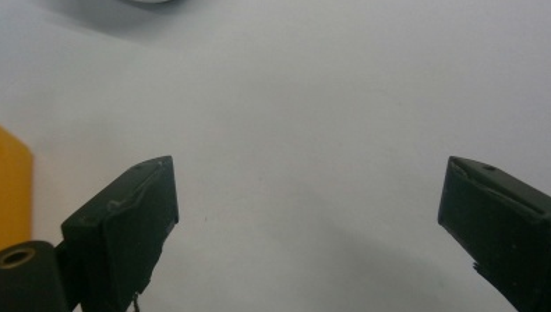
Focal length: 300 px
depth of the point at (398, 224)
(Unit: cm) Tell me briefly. Its depth is about 14.2 cm.
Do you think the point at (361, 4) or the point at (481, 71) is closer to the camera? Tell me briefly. The closer one is the point at (481, 71).
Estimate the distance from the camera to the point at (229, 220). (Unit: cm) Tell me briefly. 14.7 cm, roughly.
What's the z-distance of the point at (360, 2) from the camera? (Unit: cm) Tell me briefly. Looks like 22.7 cm.
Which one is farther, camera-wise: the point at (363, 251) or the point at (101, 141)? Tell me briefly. The farther one is the point at (101, 141).
